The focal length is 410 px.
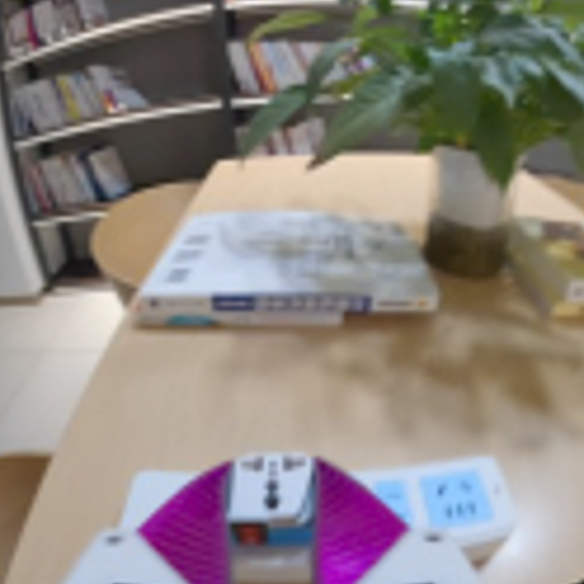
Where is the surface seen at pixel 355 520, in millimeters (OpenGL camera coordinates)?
(19, -65, -104)

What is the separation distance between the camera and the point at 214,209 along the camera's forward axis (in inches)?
24.24

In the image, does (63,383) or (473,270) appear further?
(63,383)

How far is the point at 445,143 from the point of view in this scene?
360 millimetres

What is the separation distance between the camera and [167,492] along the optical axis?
18.6cm

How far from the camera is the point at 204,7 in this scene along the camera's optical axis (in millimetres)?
1261

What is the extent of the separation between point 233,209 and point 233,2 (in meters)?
1.172

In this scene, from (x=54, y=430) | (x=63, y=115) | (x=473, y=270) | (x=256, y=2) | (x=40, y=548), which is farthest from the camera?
(x=63, y=115)

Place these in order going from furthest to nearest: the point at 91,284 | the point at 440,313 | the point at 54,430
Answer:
the point at 91,284
the point at 54,430
the point at 440,313

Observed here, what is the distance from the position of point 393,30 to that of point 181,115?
1.670 metres

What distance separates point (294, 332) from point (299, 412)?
87mm

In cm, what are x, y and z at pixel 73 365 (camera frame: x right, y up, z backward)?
(-86.4, -28.5, -145.2)

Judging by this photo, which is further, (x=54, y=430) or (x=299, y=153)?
(x=299, y=153)

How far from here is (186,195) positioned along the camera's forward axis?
0.796 m

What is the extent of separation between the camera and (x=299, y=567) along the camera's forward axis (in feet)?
0.509

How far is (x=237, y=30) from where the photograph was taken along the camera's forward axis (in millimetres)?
1509

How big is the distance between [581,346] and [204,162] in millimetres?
1845

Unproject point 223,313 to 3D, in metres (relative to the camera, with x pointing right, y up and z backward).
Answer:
(-0.058, -0.018, -0.347)

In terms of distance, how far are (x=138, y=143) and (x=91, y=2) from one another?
30.72 inches

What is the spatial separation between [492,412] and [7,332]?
2.072 meters

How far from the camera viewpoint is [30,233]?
1.781 metres

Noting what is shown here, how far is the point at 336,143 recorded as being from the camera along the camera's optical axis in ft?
0.988

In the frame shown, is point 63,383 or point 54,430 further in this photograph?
point 63,383
